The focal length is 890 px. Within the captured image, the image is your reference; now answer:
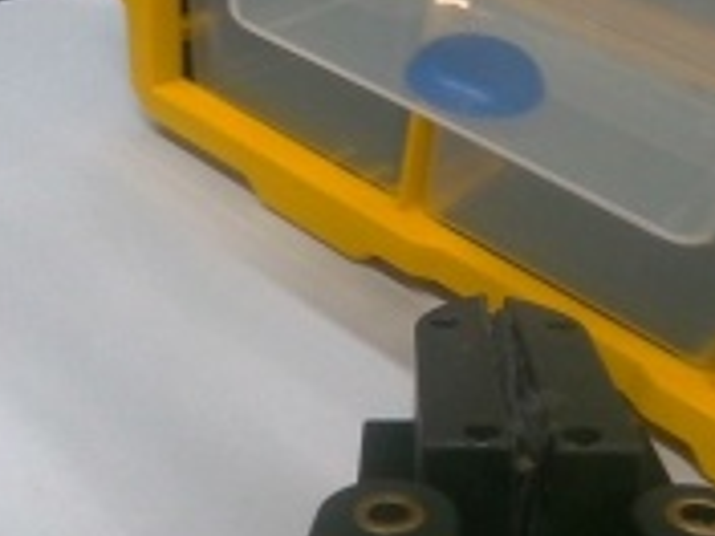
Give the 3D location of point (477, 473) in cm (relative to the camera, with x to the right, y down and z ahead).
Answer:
(1.1, 1.9, 8.1)

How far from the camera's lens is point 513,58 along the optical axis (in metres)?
0.16

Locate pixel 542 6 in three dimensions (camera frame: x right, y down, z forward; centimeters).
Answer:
(3.1, -4.4, 14.9)

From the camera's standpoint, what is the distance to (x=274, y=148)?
1.109ft

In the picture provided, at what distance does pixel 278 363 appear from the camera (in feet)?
0.93

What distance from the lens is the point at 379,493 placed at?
0.07 m

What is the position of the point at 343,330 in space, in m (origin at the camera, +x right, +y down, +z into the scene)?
(-0.004, 0.021, 0.297)

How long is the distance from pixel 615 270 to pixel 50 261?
0.19 m

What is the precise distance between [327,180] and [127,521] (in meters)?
0.14

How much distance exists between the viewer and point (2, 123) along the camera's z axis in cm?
37.8

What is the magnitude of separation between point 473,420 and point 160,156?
1.005ft

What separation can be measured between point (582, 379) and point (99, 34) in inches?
16.11

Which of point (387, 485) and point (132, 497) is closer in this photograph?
point (387, 485)

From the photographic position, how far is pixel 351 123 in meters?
0.32

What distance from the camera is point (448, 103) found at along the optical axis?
6.61 inches

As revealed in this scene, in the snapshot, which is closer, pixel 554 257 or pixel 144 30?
pixel 554 257

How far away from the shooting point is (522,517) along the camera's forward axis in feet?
0.27

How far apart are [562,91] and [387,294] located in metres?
0.17

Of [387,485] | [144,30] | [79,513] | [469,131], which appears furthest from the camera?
[144,30]

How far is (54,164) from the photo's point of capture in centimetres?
35.7

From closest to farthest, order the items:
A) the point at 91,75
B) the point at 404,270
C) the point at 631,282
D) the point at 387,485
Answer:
the point at 387,485
the point at 631,282
the point at 404,270
the point at 91,75

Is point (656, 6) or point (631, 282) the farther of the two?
point (631, 282)

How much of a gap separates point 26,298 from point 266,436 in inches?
3.85
